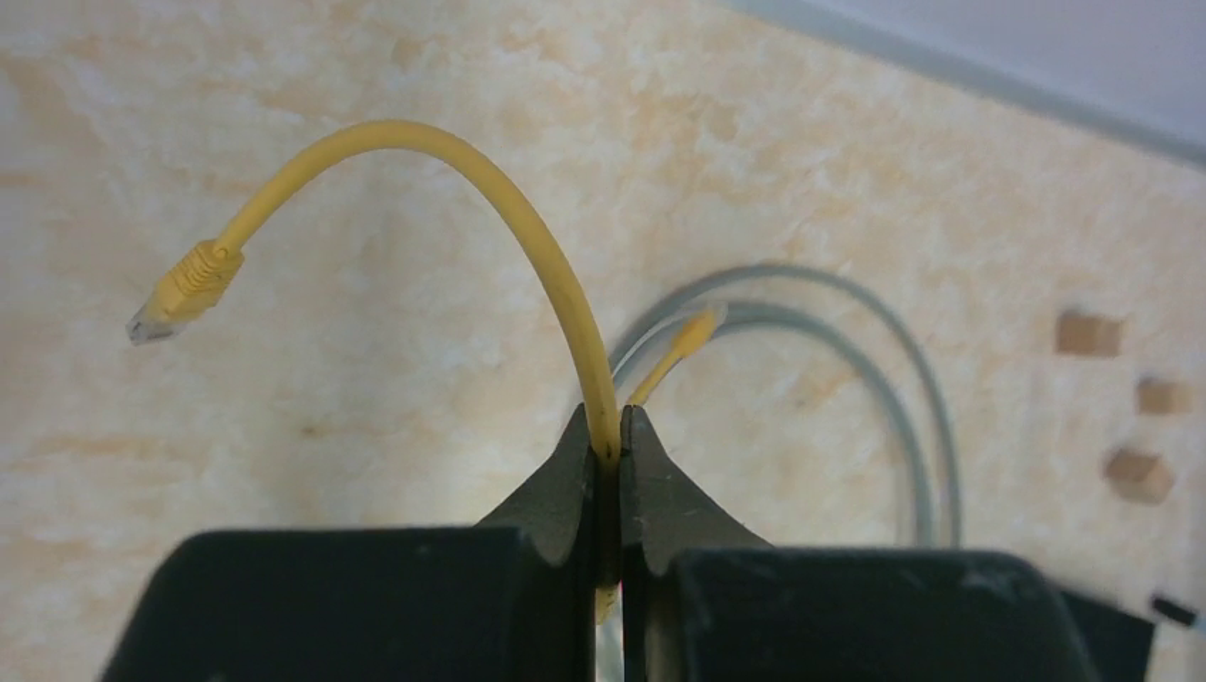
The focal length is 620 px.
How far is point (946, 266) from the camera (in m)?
0.47
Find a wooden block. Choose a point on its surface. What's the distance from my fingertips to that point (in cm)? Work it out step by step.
Where the fingertips would meet: pixel (612, 421), depth: about 14.9 cm
Wooden block: pixel (1137, 472), depth: about 50.6 cm
Forward = object depth - fingertip depth = 50.6 - 14.9 = 35.7 cm
Right of the fingertips: about 43.7 cm
Down from the fingertips: about 9.0 cm
Total distance = sqrt(forward^2 + right^2 + down^2) = sqrt(35.7^2 + 43.7^2 + 9.0^2) = 57.1 cm
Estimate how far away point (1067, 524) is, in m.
0.51
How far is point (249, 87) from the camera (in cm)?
32.6
